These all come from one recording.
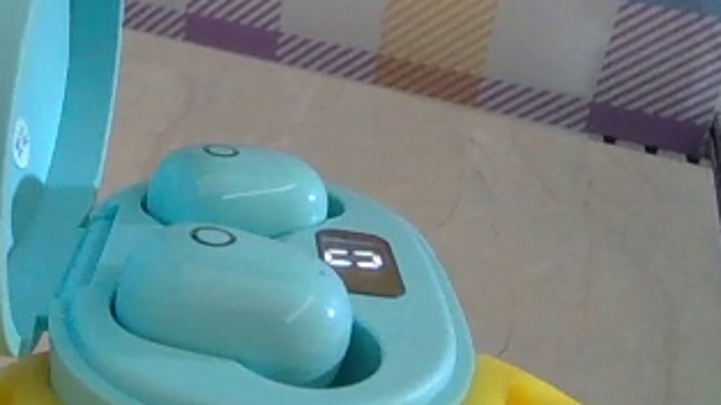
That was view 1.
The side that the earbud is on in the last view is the left.
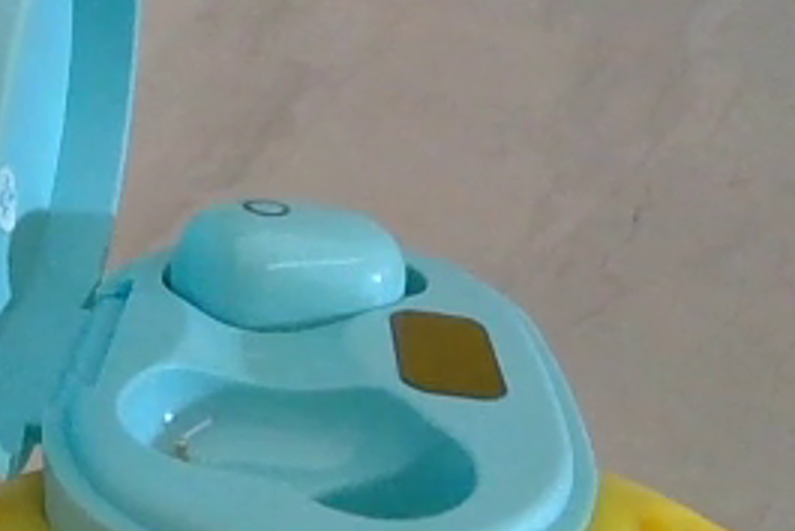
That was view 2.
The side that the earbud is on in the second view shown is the left.
